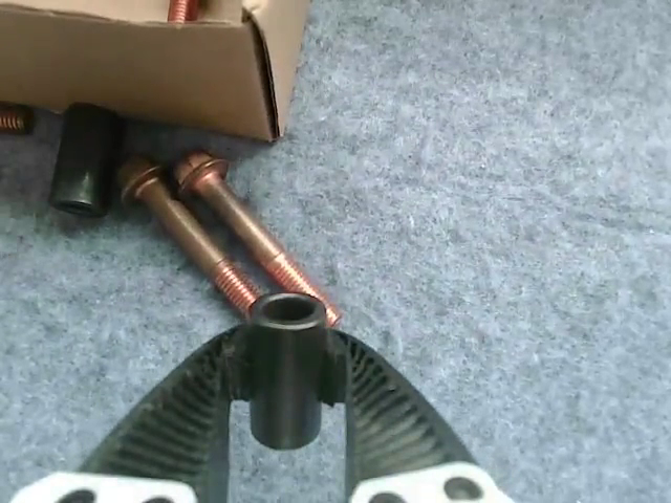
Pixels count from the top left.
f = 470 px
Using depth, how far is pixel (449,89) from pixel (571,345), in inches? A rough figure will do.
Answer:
4 in
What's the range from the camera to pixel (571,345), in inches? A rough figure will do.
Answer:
6 in
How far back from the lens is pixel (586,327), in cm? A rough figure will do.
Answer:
16 cm
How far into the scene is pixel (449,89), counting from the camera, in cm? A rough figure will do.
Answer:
18 cm
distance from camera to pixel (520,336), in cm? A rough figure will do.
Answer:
16 cm
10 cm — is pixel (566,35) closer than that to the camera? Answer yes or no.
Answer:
no
